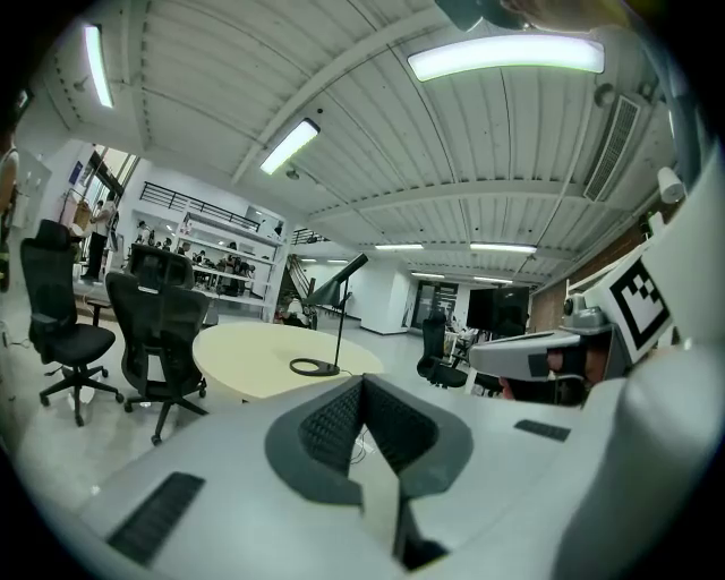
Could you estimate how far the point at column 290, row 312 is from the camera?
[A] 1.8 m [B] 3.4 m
B
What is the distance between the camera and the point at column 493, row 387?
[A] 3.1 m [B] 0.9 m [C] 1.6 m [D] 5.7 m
C
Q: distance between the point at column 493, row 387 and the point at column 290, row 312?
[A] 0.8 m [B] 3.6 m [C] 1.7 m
B
